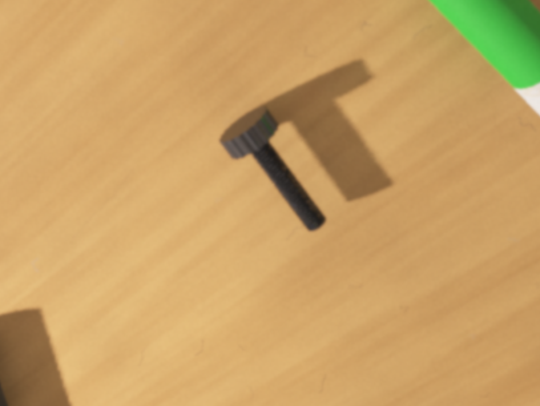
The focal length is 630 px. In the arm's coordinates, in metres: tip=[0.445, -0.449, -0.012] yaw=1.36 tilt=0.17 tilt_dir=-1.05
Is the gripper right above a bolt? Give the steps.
Bolt: pixel (256, 143)
Where the gripper would land: (260, 172)
Offset right in the picture ≈ -0.001 m
Offset up in the picture ≈ 0.014 m
Picture right, in the arm's axes = (cos(yaw), sin(yaw)) = (cos(1.36), sin(1.36)) = (0.209, 0.978)
Picture up, in the arm's axes = (-sin(yaw), cos(yaw)) = (-0.978, 0.209)
Move = offset right × picture right + offset up × picture up = -0.001 × (0.209, 0.978) + 0.014 × (-0.978, 0.209) = (-0.014, 0.002) m
Target = tip + move = (0.445, -0.449) + (-0.014, 0.002) = (0.431, -0.447) m
Distance to move = √((-0.014)² + 0.002²) = 0.014 m
Lined up (within 0.02 m)? 0.014 < 0.02, so yes
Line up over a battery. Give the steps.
Battery: pixel (506, 28)
Where the gripper would land: (260, 172)
Offset right in the picture ≈ 0.049 m
Offset up in the picture ≈ 0.044 m
Picture right, in the arm's axes = (cos(yaw), sin(yaw)) = (cos(1.36), sin(1.36)) = (0.209, 0.978)
Picture up, in the arm's axes = (-sin(yaw), cos(yaw)) = (-0.978, 0.209)
Move = offset right × picture right + offset up × picture up = 0.049 × (0.209, 0.978) + 0.044 × (-0.978, 0.209) = (-0.033, 0.057) m
Target = tip + move = (0.445, -0.449) + (-0.033, 0.057) = (0.412, -0.392) m
Distance to move = √((-0.033)² + 0.057²) = 0.066 m
Lined up already (within 0.02 m)? 0.066 ≥ 0.02, so no
